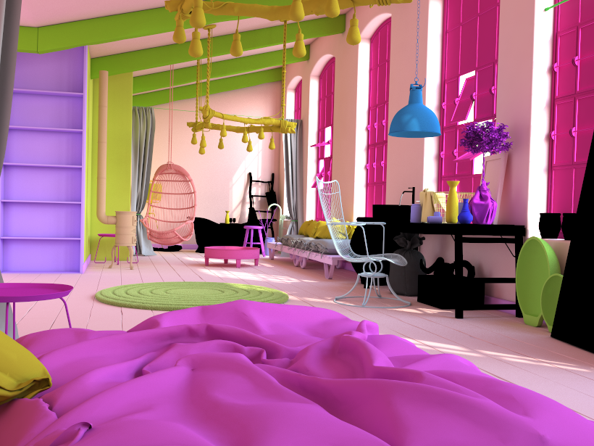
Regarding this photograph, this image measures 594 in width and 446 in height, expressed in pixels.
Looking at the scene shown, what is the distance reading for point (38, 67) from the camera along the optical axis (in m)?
8.35

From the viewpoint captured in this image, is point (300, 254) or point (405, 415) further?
point (300, 254)

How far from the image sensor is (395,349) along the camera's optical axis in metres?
2.39

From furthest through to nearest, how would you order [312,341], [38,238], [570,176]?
[38,238]
[570,176]
[312,341]

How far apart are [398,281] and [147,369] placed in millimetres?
5287

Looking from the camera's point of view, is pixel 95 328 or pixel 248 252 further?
pixel 248 252

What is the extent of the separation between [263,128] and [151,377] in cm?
826

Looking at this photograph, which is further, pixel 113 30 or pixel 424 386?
pixel 113 30

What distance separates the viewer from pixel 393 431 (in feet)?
4.92

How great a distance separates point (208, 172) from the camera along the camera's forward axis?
46.5ft

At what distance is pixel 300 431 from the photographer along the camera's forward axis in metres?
1.39

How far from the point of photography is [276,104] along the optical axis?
573 inches

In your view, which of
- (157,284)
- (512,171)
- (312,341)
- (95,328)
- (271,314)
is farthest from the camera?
(157,284)

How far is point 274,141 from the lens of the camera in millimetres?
14571

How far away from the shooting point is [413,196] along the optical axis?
7.29m

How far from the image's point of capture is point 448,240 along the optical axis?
7094 mm

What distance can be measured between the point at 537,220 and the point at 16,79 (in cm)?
657

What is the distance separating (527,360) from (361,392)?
8.91 feet

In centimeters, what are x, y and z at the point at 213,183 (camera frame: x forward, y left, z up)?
(1422, 186, 87)

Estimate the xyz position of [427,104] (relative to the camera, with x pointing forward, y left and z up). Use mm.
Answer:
(7719, -1550, 1418)

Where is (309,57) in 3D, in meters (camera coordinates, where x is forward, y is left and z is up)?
(12.45, -0.24, 3.19)

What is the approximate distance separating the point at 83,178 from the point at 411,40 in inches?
179

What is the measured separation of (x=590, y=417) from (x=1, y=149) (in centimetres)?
352
